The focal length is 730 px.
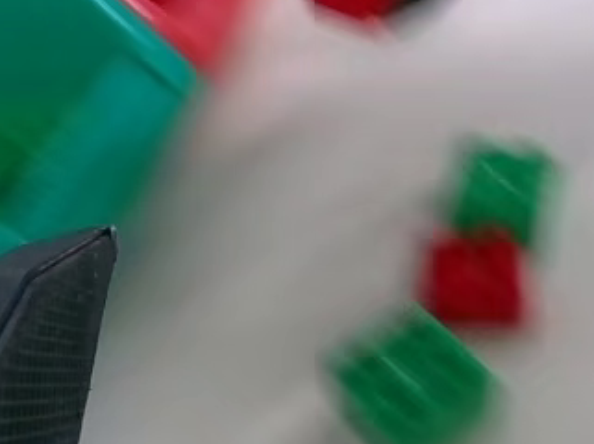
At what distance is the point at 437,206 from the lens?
260 mm

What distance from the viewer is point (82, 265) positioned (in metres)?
0.09

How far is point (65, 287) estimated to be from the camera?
0.272 ft

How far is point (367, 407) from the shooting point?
187 millimetres

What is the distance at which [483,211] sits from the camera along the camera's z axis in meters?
0.24

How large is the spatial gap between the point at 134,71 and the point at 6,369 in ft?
0.71

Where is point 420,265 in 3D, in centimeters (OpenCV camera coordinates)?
(4.1, 1.4, 23.8)

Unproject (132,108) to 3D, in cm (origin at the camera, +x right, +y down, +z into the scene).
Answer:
(-5.9, -4.1, 26.1)

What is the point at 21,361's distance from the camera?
0.230 ft

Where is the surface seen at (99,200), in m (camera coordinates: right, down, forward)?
(-0.065, -0.007, 0.241)

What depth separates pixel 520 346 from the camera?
0.21 meters

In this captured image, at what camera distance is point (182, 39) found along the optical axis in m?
0.29

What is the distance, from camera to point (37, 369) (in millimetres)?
74
